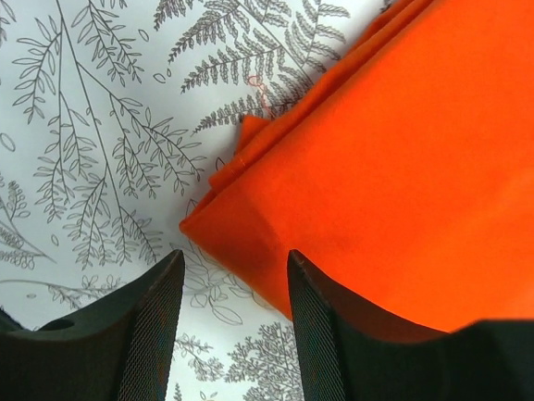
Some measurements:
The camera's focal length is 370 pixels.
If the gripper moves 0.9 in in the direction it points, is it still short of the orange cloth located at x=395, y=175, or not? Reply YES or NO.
YES
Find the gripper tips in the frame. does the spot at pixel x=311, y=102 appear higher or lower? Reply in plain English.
The spot at pixel x=311, y=102 is higher in the frame.
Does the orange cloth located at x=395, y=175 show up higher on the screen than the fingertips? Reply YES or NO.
YES.
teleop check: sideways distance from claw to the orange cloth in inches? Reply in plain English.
Taken left-right from the claw, the orange cloth is located 2.8 in to the right.
